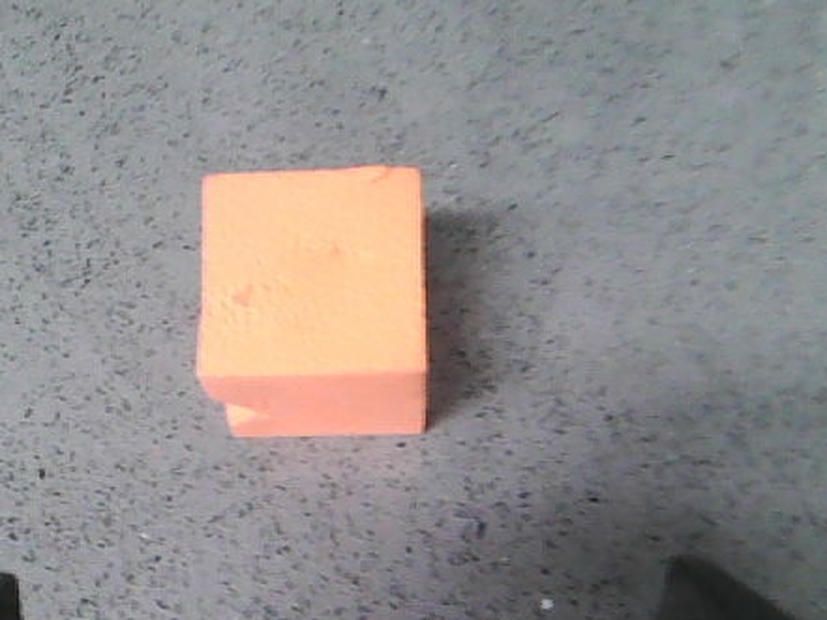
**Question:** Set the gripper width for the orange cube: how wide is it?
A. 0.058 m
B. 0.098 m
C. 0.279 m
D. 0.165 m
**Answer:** A. 0.058 m

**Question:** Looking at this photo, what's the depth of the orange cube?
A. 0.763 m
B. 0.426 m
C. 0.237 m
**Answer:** C. 0.237 m

